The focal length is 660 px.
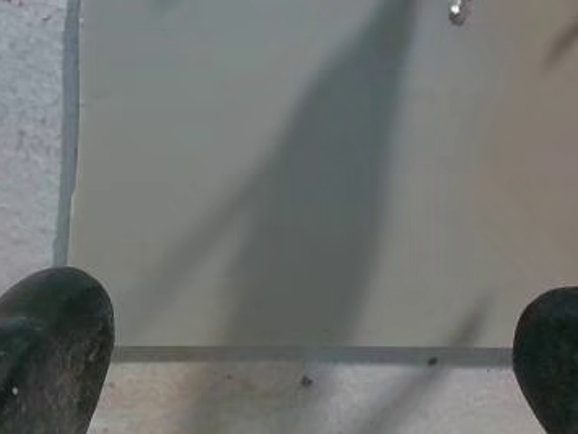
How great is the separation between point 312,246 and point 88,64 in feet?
0.267

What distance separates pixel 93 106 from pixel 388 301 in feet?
0.366

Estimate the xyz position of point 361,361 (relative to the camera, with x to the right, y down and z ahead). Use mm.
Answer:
(24, 49, 222)

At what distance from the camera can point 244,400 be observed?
0.686ft

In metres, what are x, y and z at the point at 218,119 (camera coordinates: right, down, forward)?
(-0.019, -0.025, 0.174)

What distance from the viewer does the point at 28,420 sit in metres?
0.066

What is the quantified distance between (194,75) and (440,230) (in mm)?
95

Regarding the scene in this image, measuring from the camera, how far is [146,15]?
16.0 centimetres

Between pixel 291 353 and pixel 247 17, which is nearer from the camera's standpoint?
pixel 247 17

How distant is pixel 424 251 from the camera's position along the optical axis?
0.705 feet

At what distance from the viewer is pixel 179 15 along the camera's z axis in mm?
162

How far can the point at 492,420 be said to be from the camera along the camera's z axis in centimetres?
25.8

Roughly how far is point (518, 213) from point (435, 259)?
1.30 inches

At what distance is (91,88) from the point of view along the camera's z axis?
16.1 centimetres

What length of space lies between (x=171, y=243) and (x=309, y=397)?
7.6 centimetres

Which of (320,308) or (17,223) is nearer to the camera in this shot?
(17,223)

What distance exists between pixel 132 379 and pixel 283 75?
0.318 feet

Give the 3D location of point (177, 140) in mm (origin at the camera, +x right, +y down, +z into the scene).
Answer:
(-29, -20, 172)

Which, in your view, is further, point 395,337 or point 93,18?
point 395,337

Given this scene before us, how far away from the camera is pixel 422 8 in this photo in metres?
0.186

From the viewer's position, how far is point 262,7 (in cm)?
16.9
